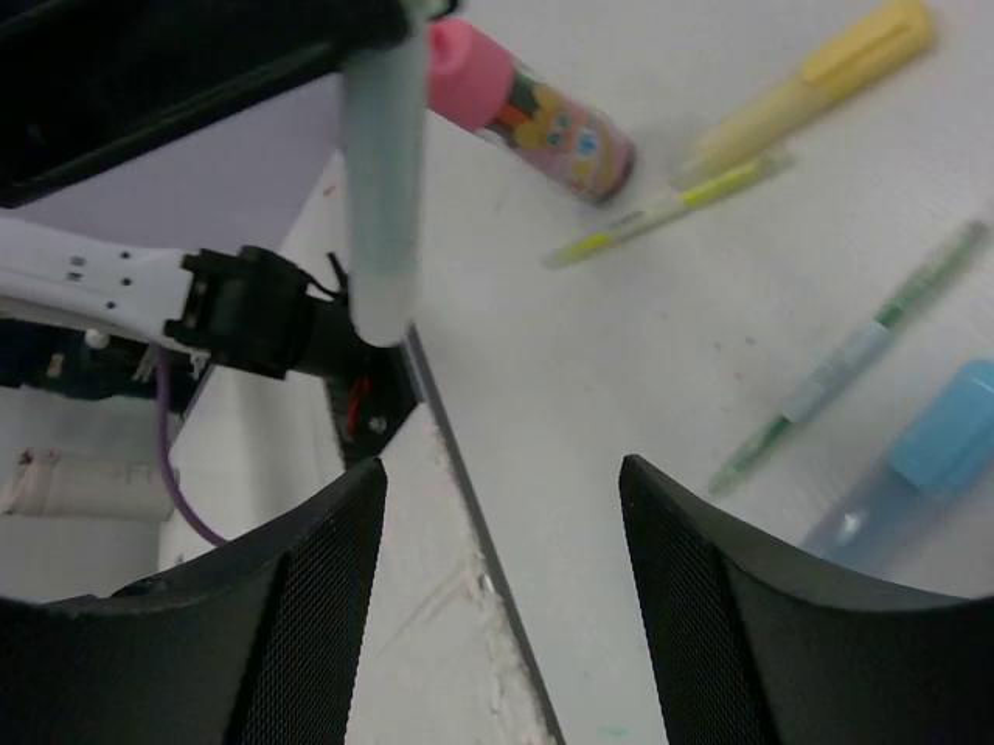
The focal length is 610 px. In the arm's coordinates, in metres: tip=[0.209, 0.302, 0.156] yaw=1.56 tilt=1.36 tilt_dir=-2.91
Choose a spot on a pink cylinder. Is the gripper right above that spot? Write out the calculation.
Pink cylinder: at (528, 109)
Spot straight below the gripper: (781, 518)
Error right in the image: about -0.052 m
Error up in the image: about 0.192 m
Image right, in the arm's axes = (cos(yaw), sin(yaw)) = (cos(1.56), sin(1.56)) = (0.011, 1.000)
Image up, in the arm's axes = (-sin(yaw), cos(yaw)) = (-1.000, 0.011)
Move = error right * image right + error up * image up = -0.052 * (0.011, 1.000) + 0.192 * (-1.000, 0.011) = (-0.193, -0.050) m
Goal = tip + move = (0.209, 0.302) + (-0.193, -0.050) = (0.016, 0.252) m
Length of the move = sqrt((-0.193)^2 + (-0.050)^2) = 0.199 m
Lined up (within 0.02 m)? 0.199 >= 0.02, so no
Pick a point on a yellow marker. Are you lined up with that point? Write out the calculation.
Yellow marker: at (808, 70)
Spot straight below the gripper: (781, 518)
Error right in the image: about 0.052 m
Error up in the image: about 0.179 m
Image right, in the arm's axes = (cos(yaw), sin(yaw)) = (cos(1.56), sin(1.56)) = (0.011, 1.000)
Image up, in the arm's axes = (-sin(yaw), cos(yaw)) = (-1.000, 0.011)
Move = error right * image right + error up * image up = 0.052 * (0.011, 1.000) + 0.179 * (-1.000, 0.011) = (-0.178, 0.054) m
Goal = tip + move = (0.209, 0.302) + (-0.178, 0.054) = (0.031, 0.356) m
Length of the move = sqrt((-0.178)^2 + 0.054^2) = 0.186 m
Lined up (within 0.02 m)? 0.186 >= 0.02, so no
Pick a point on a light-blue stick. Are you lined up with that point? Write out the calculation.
Light-blue stick: at (917, 460)
Spot straight below the gripper: (781, 518)
Error right in the image: about 0.054 m
Error up in the image: about 0.011 m
Image right, in the arm's axes = (cos(yaw), sin(yaw)) = (cos(1.56), sin(1.56)) = (0.011, 1.000)
Image up, in the arm's axes = (-sin(yaw), cos(yaw)) = (-1.000, 0.011)
Move = error right * image right + error up * image up = 0.054 * (0.011, 1.000) + 0.011 * (-1.000, 0.011) = (-0.010, 0.054) m
Goal = tip + move = (0.209, 0.302) + (-0.010, 0.054) = (0.199, 0.356) m
Length of the move = sqrt((-0.010)^2 + 0.054^2) = 0.055 m
Lined up (within 0.02 m)? 0.055 >= 0.02, so no
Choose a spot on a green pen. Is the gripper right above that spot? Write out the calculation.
Green pen: at (847, 356)
Spot straight below the gripper: (781, 518)
Error right in the image: about 0.036 m
Error up in the image: about 0.056 m
Image right, in the arm's axes = (cos(yaw), sin(yaw)) = (cos(1.56), sin(1.56)) = (0.011, 1.000)
Image up, in the arm's axes = (-sin(yaw), cos(yaw)) = (-1.000, 0.011)
Move = error right * image right + error up * image up = 0.036 * (0.011, 1.000) + 0.056 * (-1.000, 0.011) = (-0.056, 0.037) m
Goal = tip + move = (0.209, 0.302) + (-0.056, 0.037) = (0.153, 0.339) m
Length of the move = sqrt((-0.056)^2 + 0.037^2) = 0.067 m
Lined up (within 0.02 m)? 0.067 >= 0.02, so no
